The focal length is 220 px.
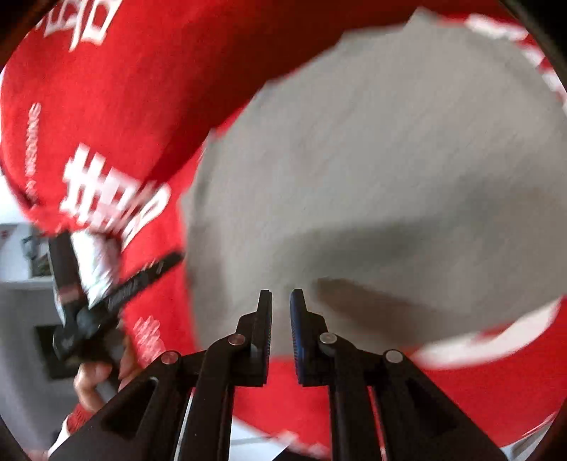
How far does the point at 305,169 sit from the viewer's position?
18.9 centimetres

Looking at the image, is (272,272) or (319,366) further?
(272,272)

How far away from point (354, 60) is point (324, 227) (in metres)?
0.172

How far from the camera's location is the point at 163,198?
15.67 inches

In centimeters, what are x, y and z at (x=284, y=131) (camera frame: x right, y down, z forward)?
(0.8, -11.1, 20.7)

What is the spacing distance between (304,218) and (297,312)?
101mm

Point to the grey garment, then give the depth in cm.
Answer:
(390, 169), 14.1 cm

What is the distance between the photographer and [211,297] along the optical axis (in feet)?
0.857

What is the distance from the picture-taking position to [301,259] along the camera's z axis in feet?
0.608

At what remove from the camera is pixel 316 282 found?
6.84 inches

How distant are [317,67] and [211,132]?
18.7cm

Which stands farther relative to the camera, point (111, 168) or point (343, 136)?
point (111, 168)

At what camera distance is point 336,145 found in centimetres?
17.0

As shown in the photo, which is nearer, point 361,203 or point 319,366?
point 319,366

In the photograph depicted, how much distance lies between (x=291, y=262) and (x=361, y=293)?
0.068 meters

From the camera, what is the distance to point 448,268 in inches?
4.30

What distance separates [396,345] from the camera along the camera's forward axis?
4.95 inches

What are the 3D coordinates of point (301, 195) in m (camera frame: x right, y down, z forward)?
(0.021, -0.039, 0.190)
